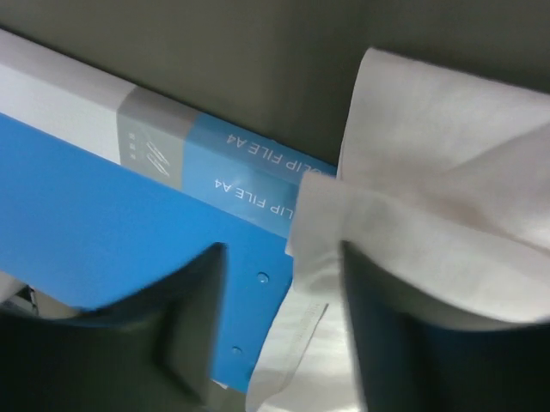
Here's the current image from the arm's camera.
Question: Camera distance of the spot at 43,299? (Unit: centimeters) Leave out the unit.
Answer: 36.0

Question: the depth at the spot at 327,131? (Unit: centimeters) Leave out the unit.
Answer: 16.8

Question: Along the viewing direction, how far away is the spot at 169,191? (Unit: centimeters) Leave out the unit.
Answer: 20.3

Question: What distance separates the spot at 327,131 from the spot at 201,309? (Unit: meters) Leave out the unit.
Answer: 0.106

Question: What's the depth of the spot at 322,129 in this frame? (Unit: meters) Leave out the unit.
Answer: 0.168

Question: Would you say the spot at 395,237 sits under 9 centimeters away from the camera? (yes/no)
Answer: No.

